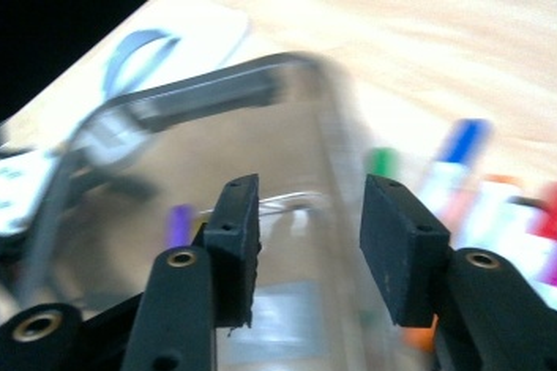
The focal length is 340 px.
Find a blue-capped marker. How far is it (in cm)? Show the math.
Pixel: (450, 169)
Edge pixels: (441, 155), (467, 172)
Size in the image = sqrt((467 - 441)**2 + (172 - 155)**2) = 31 px
Physical size ~ 2.4 cm
Distance from the camera = focal length * physical size / size in the image = 340 * 2.4 / 31 = 26.3 cm
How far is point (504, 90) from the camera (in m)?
0.283
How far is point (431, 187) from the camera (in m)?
0.257
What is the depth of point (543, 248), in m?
0.213
